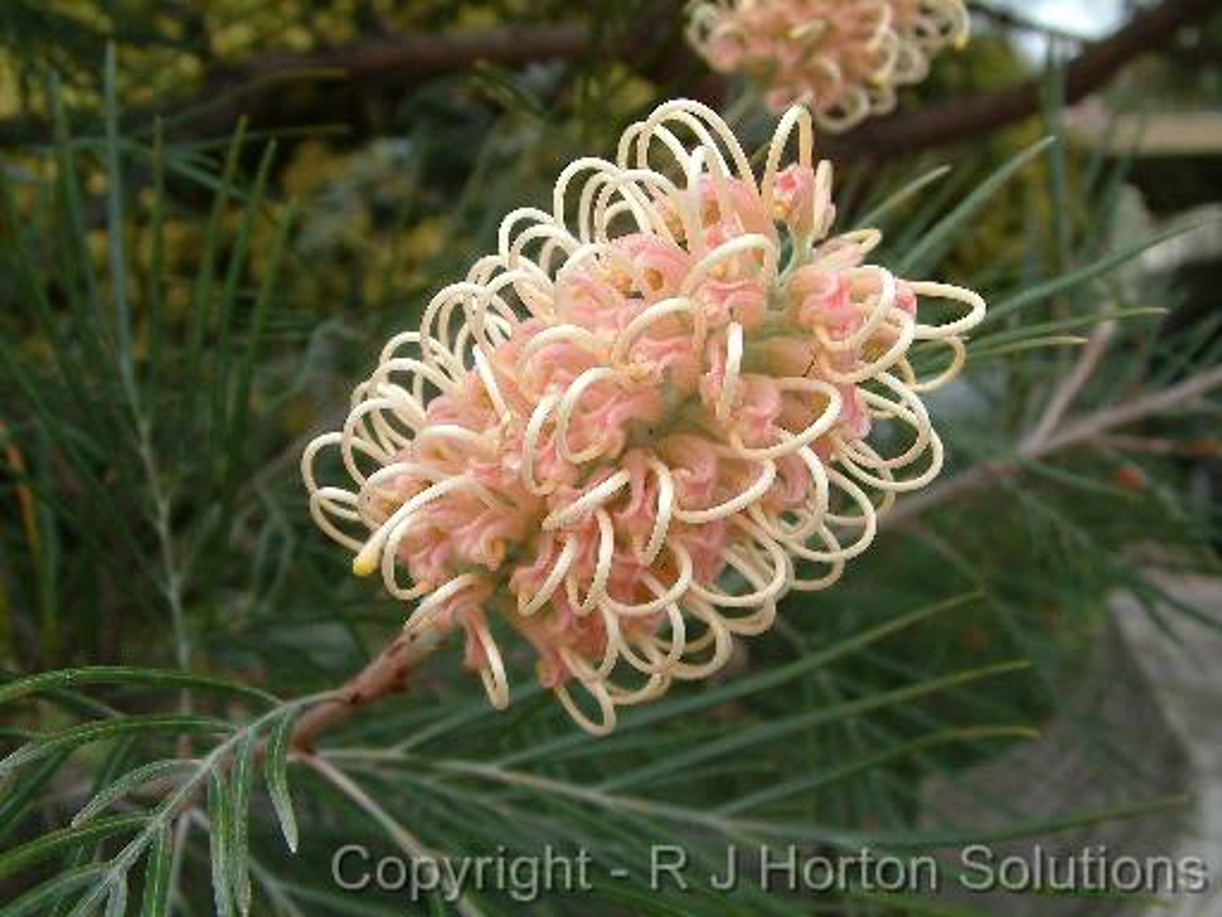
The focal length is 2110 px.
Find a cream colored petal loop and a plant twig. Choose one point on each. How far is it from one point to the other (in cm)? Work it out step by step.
Cream colored petal loop: at (597, 569), depth ≈ 30.1 cm
Plant twig: at (366, 686), depth ≈ 34.1 cm
Gap across the image ≈ 4.3 cm
Depth gap = 34.1 − 30.1 = 4.0 cm
Straight-line distance = √(gap across the image² + depth gap²) = √(4.3² + 4.0²) = 5.9 cm
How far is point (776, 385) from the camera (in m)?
0.305
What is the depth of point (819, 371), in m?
0.308
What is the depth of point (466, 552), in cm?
31.5
